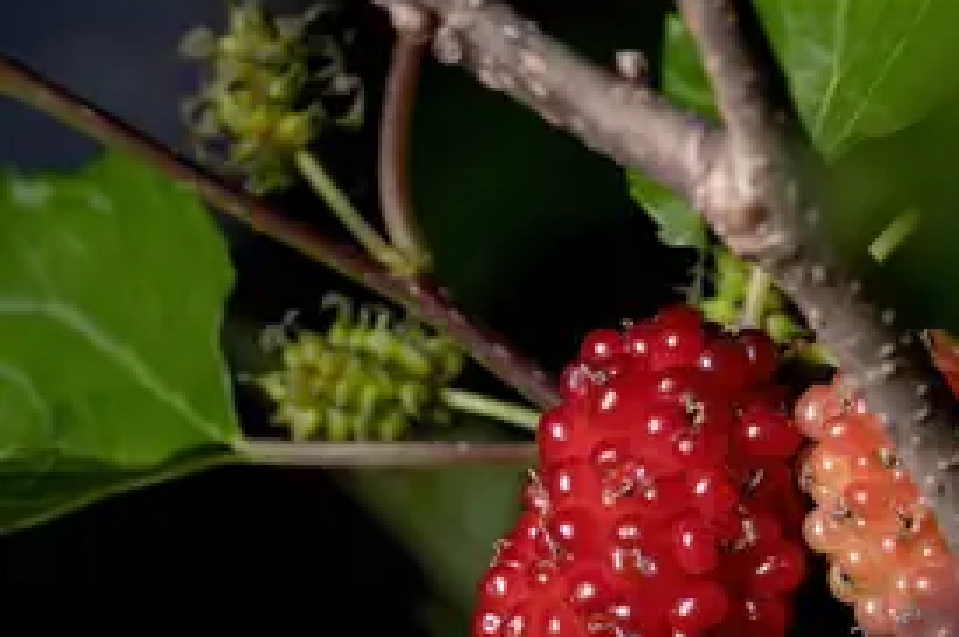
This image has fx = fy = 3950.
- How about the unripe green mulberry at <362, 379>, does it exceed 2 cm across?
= nope
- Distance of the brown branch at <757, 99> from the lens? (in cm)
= 18.1
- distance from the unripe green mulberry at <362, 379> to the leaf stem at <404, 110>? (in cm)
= 1.7
